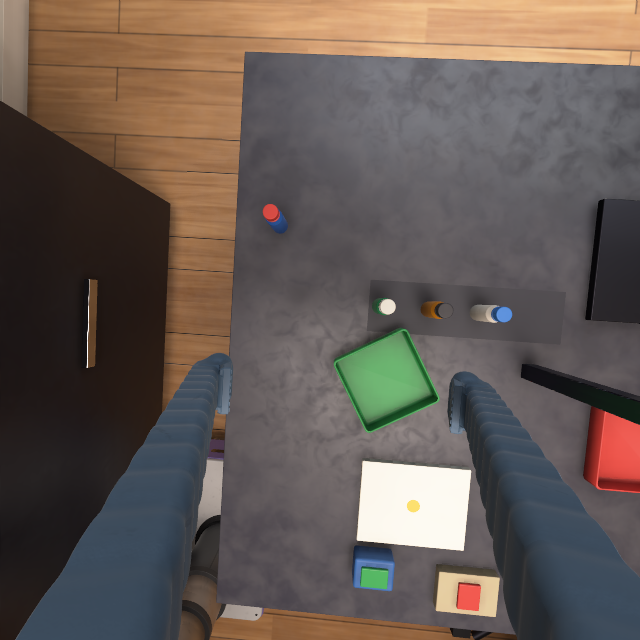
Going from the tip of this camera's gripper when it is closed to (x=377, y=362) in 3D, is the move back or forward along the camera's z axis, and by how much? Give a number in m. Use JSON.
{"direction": "forward", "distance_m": 0.248}

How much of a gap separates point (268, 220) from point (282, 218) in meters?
0.027

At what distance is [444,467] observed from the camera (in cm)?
54.1

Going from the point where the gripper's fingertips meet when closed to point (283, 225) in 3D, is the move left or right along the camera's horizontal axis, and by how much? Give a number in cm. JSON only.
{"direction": "left", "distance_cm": 7.4}

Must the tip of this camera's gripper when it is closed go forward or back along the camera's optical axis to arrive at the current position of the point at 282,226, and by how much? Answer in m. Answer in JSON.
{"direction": "forward", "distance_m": 0.210}

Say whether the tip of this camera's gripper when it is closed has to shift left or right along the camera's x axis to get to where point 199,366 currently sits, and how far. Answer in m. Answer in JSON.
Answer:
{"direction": "left", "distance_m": 0.115}

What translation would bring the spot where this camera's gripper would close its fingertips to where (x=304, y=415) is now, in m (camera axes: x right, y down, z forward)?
(-0.044, 0.102, 0.261)

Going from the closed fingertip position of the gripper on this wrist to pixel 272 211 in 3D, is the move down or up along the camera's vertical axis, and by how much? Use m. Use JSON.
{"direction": "up", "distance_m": 0.214}

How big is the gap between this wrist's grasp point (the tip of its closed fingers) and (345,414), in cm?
27.8

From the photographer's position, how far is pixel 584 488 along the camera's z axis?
1.782 feet

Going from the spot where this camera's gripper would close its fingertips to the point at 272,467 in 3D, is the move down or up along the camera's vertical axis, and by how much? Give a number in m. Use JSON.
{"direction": "down", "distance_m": 0.194}

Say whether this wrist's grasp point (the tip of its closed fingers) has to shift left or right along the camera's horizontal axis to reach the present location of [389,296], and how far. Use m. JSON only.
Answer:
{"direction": "right", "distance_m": 0.098}

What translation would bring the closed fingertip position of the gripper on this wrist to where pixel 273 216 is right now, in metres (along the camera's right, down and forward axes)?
(-0.082, -0.207, 0.160)

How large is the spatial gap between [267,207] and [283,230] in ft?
0.243

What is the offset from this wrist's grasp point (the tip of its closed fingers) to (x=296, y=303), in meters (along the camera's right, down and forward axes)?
(-0.057, -0.089, 0.252)

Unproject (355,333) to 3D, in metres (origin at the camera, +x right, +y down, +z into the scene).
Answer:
(0.060, 0.023, 0.547)

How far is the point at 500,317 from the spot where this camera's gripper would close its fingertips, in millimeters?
286

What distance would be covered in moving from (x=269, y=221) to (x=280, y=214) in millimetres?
21

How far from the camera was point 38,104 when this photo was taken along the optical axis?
131.5 centimetres

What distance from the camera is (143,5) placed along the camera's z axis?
4.187 ft
